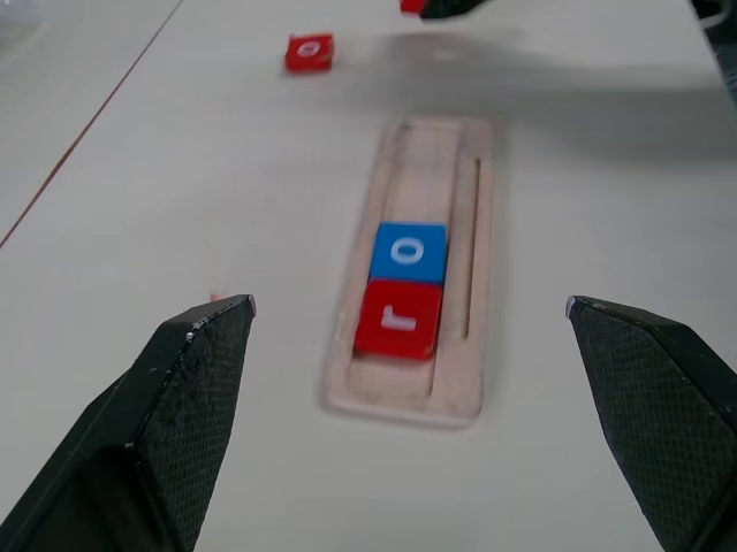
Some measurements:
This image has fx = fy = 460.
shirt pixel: can't see any shirt
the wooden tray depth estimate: 0.23 meters
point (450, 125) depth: 0.24 meters
